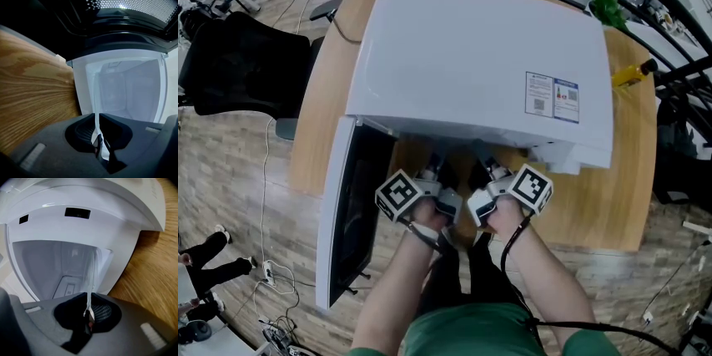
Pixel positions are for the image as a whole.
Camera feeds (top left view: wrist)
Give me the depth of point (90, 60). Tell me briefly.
Around 3.6 inches.
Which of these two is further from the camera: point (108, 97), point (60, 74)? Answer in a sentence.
Point (108, 97) lies farther out.
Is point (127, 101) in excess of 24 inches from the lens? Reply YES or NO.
NO.
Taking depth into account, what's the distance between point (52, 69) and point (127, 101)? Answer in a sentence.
I get 17.1 inches.
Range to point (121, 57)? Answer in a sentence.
Point (121, 57) sits about 3.0 inches away.
